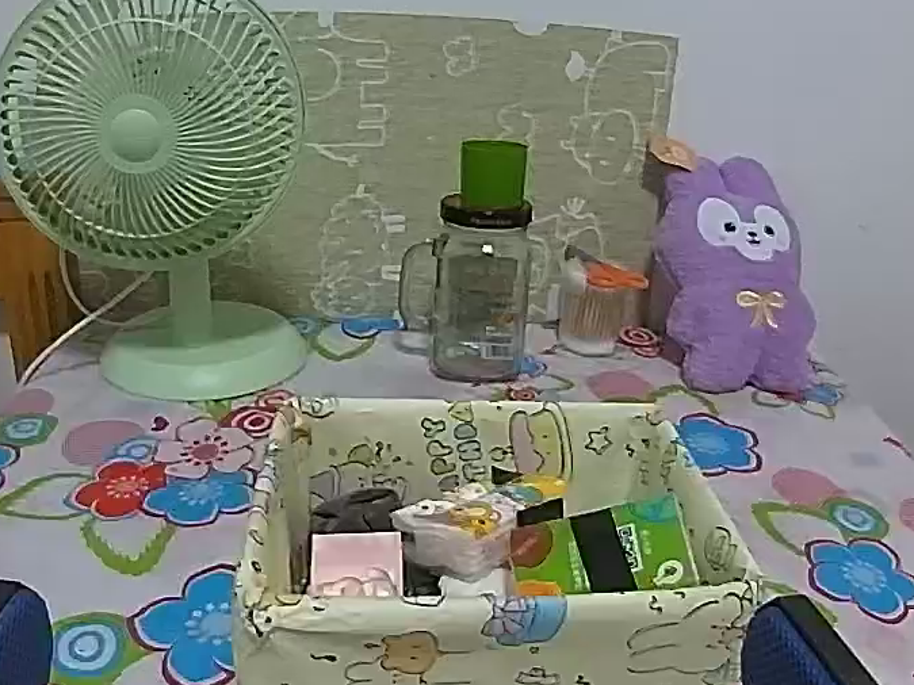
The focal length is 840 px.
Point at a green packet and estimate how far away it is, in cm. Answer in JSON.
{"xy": [635, 543], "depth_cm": 31.6}
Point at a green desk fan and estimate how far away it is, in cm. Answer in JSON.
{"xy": [146, 91], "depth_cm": 49.9}
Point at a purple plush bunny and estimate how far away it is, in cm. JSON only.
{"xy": [725, 238], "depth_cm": 66.8}
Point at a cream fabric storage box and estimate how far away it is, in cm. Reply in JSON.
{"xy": [350, 678], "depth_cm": 28.2}
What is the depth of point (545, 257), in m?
0.782
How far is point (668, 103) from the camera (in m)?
0.723
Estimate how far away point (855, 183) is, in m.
0.746
